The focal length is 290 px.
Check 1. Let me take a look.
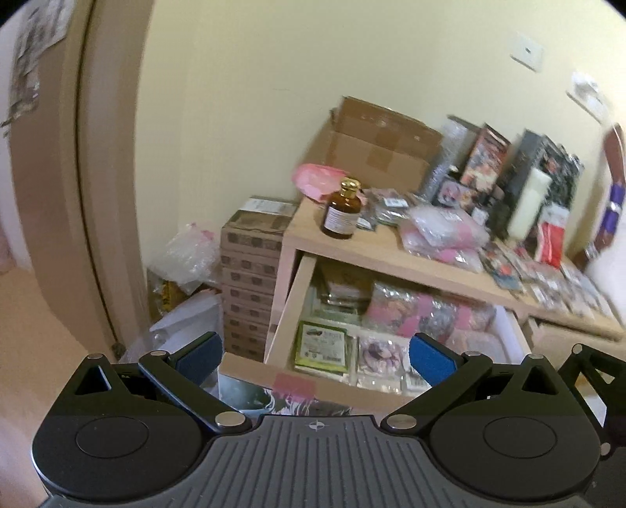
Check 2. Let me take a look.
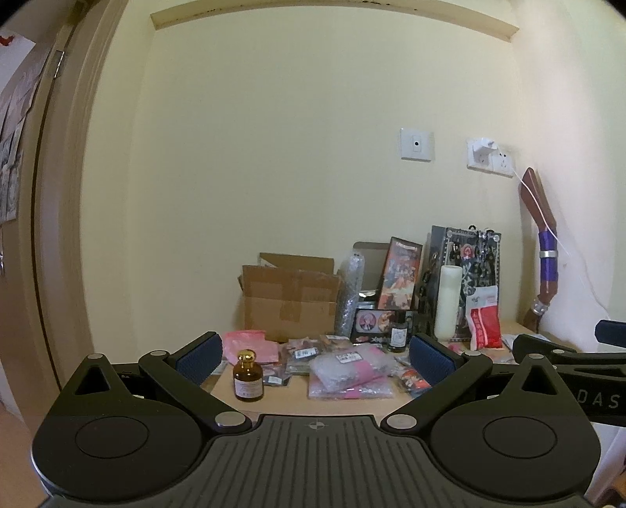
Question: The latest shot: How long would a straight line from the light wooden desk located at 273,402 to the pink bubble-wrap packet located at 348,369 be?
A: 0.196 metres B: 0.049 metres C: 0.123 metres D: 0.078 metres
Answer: C: 0.123 metres

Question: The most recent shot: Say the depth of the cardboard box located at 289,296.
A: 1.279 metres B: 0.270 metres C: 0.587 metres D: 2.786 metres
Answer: C: 0.587 metres

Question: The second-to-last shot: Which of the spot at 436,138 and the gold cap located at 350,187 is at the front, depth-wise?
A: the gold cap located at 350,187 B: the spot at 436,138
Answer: A: the gold cap located at 350,187

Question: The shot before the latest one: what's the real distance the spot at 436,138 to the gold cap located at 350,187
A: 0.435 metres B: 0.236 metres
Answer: B: 0.236 metres

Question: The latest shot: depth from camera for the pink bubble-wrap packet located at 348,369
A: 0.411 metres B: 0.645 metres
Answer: A: 0.411 metres

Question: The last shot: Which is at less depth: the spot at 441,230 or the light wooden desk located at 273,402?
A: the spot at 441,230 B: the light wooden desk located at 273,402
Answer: B: the light wooden desk located at 273,402

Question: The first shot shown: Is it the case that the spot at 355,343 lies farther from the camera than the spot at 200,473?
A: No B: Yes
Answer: B: Yes

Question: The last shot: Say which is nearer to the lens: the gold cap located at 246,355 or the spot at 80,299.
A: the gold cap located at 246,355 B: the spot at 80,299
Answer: A: the gold cap located at 246,355

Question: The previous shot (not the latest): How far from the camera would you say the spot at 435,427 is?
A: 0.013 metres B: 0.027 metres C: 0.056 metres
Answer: C: 0.056 metres

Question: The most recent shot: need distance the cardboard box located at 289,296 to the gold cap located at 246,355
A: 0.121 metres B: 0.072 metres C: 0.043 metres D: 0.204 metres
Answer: D: 0.204 metres

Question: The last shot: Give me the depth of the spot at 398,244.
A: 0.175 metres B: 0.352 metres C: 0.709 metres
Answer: C: 0.709 metres

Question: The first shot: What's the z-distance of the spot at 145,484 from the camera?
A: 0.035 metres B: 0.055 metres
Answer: A: 0.035 metres

